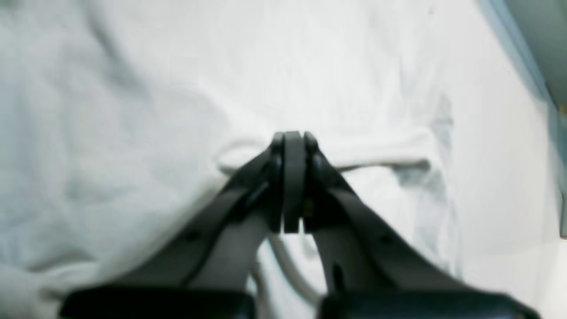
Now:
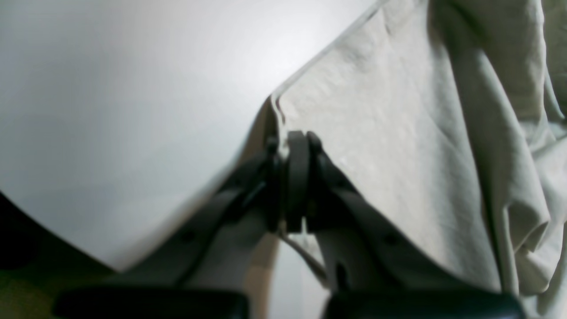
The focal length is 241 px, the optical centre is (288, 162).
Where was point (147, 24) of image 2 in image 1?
out of view
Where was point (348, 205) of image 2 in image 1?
on the gripper
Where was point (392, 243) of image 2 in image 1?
on the gripper
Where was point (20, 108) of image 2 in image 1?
out of view
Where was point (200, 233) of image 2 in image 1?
on the gripper
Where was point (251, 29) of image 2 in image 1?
out of view
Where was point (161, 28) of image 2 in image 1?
out of view
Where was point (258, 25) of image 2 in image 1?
out of view
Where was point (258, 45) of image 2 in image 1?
out of view
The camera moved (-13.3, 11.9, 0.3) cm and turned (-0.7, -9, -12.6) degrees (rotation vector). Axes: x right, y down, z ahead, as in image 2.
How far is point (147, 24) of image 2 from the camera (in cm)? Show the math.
Match in image 1: out of view, so can't triangulate
Depth ≈ 10.0 cm
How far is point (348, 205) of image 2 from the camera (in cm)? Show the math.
Match in image 1: it moves with the camera, so can't triangulate
Depth ≈ 7.3 cm
